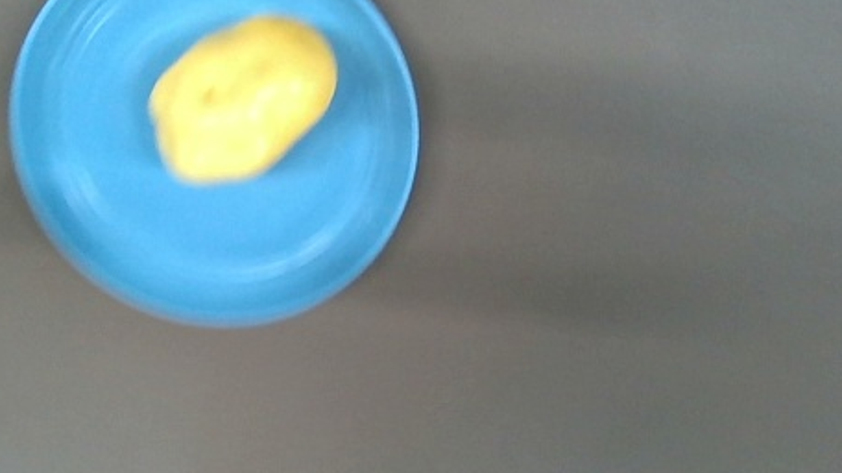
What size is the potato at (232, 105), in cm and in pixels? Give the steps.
Real size ≈ 9.0 cm
Opposite edges: (170, 168), (311, 27)
Size in the image = sqrt((311 - 170)^2 + (168 - 27)^2) = 199 px
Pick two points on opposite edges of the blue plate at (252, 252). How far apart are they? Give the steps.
Real size ≈ 19.7 cm
Opposite edges: (12, 123), (416, 123)
Size in the image = 416 - 12 = 404 px
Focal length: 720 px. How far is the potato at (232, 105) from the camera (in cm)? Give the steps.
Depth = focal length * real size / size in the image = 720 * 9.0 / 199 = 32.6 cm
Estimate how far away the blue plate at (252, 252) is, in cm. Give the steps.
Depth = focal length * real size / size in the image = 720 * 19.7 / 404 = 35.1 cm
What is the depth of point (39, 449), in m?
0.45
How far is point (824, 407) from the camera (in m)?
0.44
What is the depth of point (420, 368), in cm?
43.0
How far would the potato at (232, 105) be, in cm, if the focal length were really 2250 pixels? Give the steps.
Depth = focal length * real size / size in the image = 2250 * 9.0 / 199 = 101.8 cm
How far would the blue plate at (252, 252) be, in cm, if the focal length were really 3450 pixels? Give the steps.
Depth = focal length * real size / size in the image = 3450 * 19.7 / 404 = 168.2 cm
